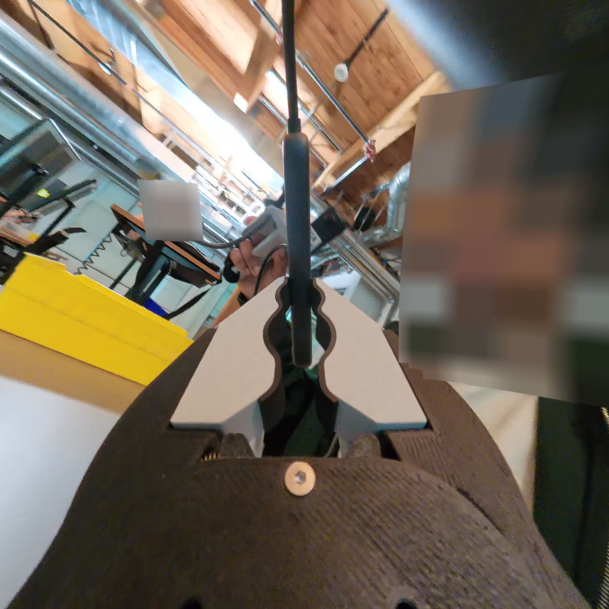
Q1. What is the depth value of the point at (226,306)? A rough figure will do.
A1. 3.0 m

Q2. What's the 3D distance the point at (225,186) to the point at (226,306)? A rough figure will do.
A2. 2.7 m

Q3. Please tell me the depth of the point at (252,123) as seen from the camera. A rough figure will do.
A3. 2.6 m

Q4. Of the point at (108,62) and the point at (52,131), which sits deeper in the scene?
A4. The point at (108,62)

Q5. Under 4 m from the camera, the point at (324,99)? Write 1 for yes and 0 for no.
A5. 1

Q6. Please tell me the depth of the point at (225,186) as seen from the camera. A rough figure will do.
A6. 4.6 m

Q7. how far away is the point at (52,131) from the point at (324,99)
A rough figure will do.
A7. 2.6 m

